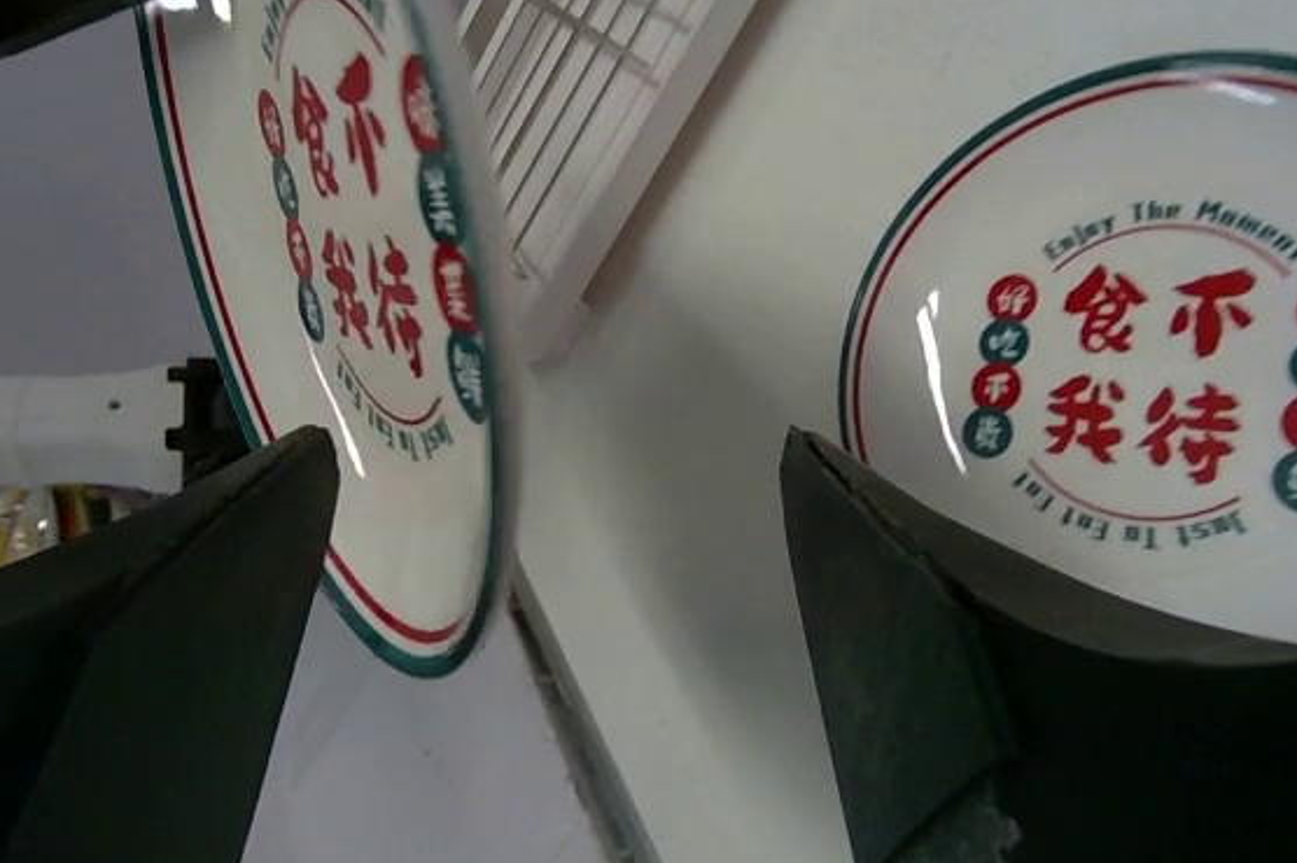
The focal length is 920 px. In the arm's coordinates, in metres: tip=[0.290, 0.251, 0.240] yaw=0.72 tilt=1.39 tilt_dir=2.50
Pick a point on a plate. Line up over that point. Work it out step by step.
Plate: pixel (320, 131)
Going straight down, the gripper lands at: (1100, 591)
Error right in the image ~ -0.056 m
Error up in the image ~ 0.081 m
Image right, in the arm's axes = (cos(yaw), sin(yaw)) = (cos(0.72), sin(0.72)) = (0.752, 0.659)
Image up, in the arm's axes = (-sin(yaw), cos(yaw)) = (-0.659, 0.752)
Move = error right * image right + error up * image up = -0.056 * (0.752, 0.659) + 0.081 * (-0.659, 0.752) = (-0.095, 0.024) m
New position = tip + move = (0.290, 0.251) + (-0.095, 0.024) = (0.195, 0.275) m
Distance to move = sqrt((-0.095)**2 + 0.024**2) = 0.098 m
Lined up to begin with (within 0.02 m)? 0.098 >= 0.02, so no
